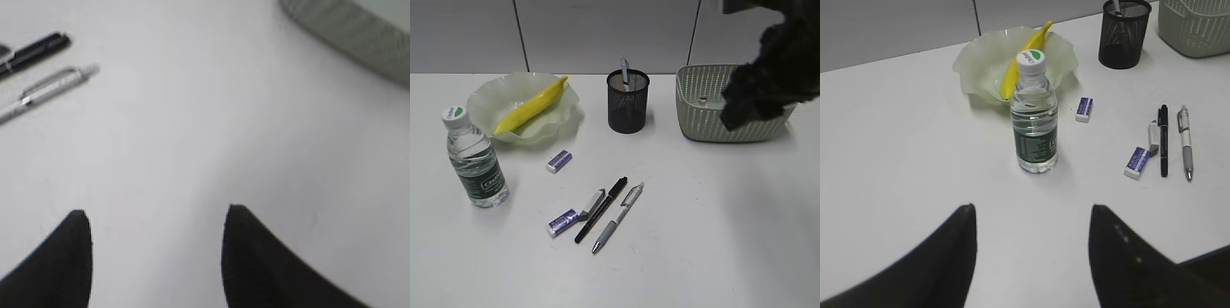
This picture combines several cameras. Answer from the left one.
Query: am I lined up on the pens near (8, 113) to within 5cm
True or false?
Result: False
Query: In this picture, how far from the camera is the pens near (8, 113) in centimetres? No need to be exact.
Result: 31cm
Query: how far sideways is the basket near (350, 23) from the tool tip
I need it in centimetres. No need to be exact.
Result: Right 12cm
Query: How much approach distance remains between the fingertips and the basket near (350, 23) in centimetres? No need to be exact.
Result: 16cm
